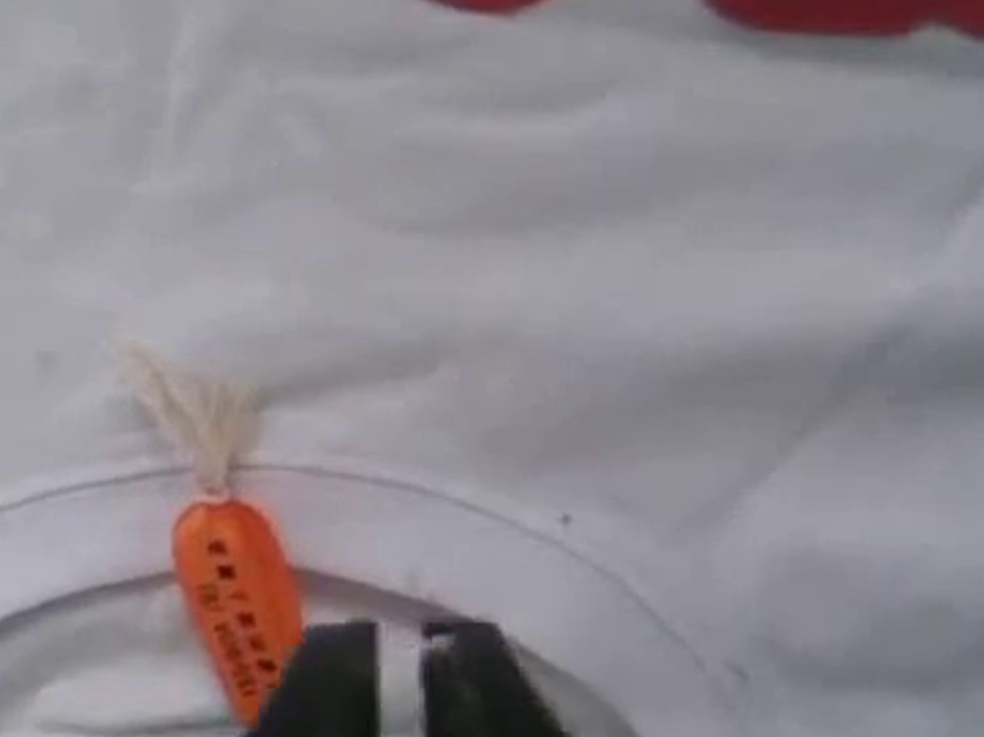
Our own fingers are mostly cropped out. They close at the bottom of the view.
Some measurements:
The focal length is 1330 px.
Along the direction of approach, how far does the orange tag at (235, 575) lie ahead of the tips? 0.103 m.
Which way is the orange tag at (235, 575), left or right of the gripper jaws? Left.
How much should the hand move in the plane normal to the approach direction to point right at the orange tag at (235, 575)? 0.028 m left, then 0.043 m down.
